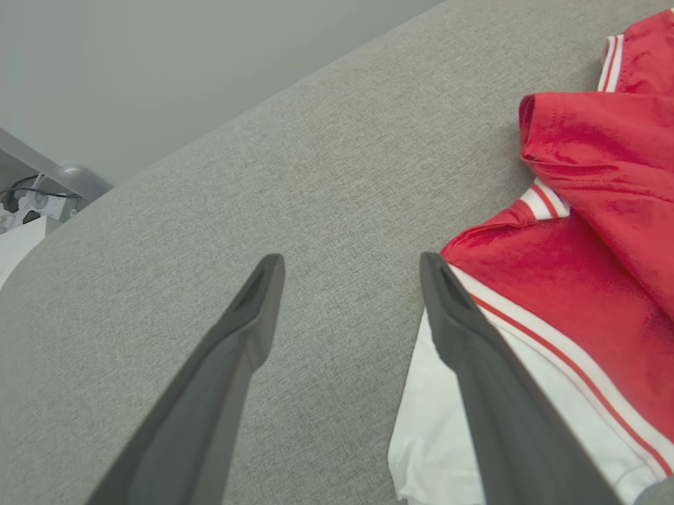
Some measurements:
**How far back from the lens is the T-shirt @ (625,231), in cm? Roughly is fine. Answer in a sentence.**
The camera is 18 centimeters from the T-shirt @ (625,231).

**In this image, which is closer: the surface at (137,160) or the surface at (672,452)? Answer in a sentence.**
The surface at (672,452) is nearer the lens.

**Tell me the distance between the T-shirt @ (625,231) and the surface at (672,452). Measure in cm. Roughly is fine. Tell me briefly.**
Estimated: 11 centimeters.

